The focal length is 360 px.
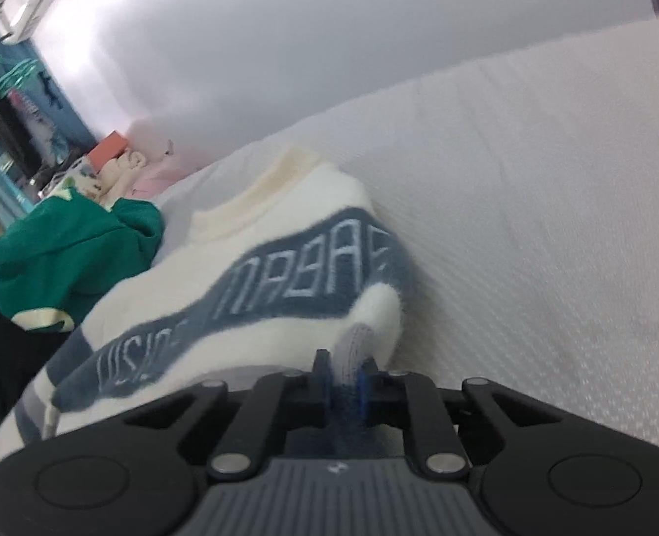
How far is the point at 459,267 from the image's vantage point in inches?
10.24

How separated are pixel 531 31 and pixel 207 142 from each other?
5.454ft

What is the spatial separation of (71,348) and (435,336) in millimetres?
415

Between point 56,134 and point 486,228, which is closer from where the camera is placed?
point 486,228

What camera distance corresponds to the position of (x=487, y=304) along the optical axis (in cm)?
22.6

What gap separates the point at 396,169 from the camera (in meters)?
0.394

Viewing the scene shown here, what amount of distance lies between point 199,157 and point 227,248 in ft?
5.655

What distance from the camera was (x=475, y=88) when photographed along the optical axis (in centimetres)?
44.9

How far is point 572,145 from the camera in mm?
281

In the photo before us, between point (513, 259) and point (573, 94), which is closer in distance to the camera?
point (513, 259)

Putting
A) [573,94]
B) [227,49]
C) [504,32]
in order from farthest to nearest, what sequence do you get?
[227,49], [504,32], [573,94]

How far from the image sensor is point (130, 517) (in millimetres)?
39

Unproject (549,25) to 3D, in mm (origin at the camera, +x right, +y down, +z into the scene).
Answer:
(923, -1034, 1102)

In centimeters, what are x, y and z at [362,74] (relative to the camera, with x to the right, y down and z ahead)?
(14.0, -84.5, 145.7)

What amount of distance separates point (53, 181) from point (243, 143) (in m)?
1.081

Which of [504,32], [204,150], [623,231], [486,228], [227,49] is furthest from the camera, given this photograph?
[204,150]

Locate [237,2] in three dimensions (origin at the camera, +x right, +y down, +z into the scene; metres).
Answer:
(-0.416, -1.166, 1.279)

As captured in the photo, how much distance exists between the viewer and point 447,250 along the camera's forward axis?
0.277 meters

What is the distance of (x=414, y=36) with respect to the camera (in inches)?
50.97

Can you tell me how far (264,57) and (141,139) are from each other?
89.7 cm

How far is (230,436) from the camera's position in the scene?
0.215 feet

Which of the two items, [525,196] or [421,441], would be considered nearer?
[421,441]

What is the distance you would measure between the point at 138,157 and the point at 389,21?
145.3cm
